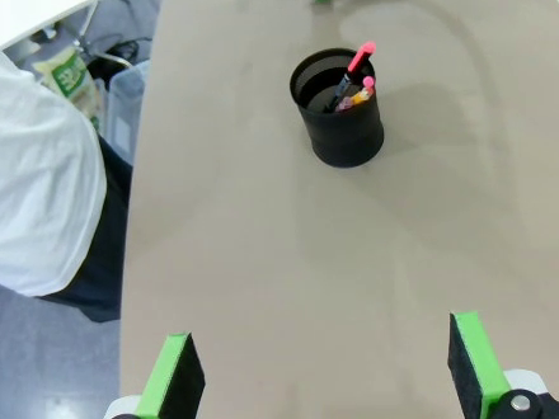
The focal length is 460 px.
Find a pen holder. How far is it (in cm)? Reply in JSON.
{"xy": [347, 137], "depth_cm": 44.4}
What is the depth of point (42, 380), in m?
1.51
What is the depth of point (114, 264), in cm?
72.1
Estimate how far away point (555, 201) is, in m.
0.43
